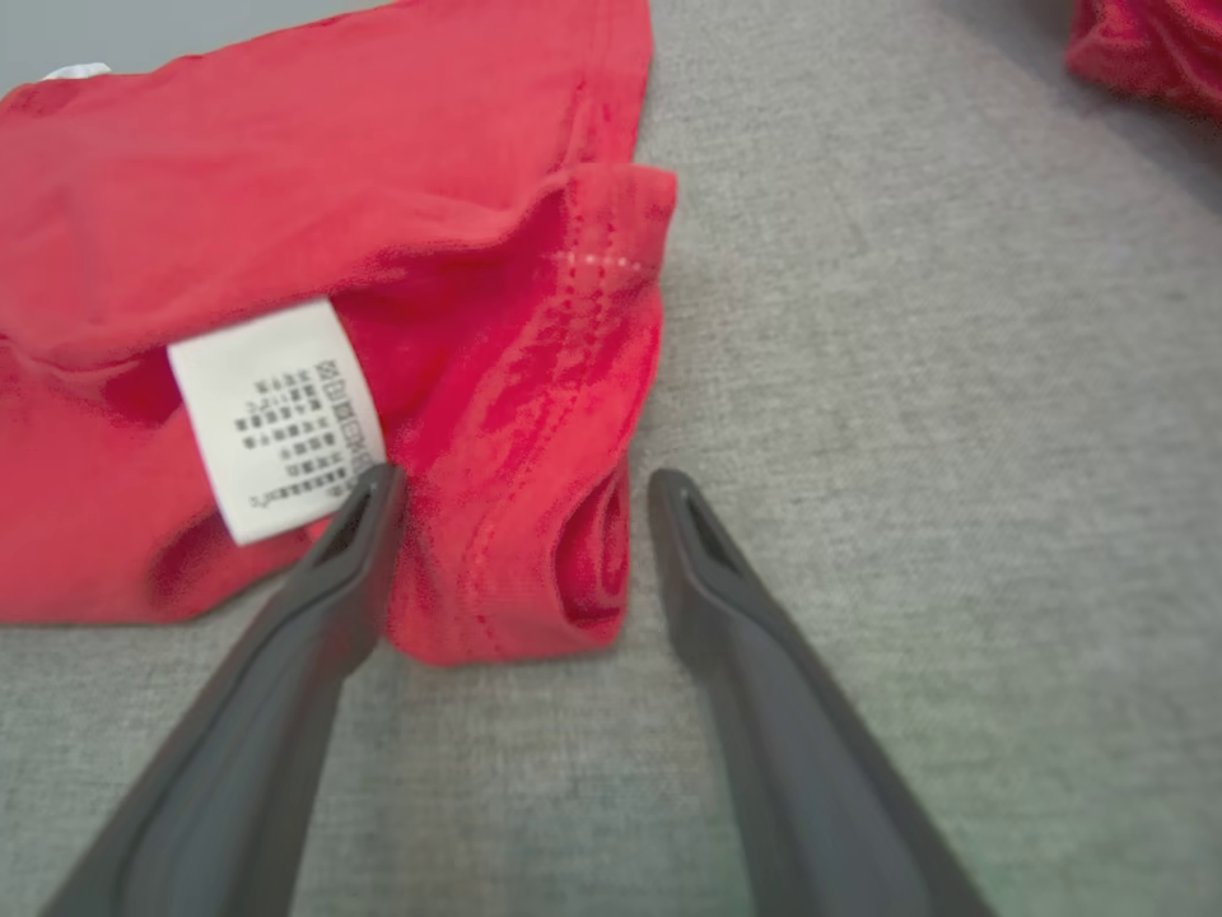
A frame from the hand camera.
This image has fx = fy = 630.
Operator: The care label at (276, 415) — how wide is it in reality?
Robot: About 2.7 centimeters.
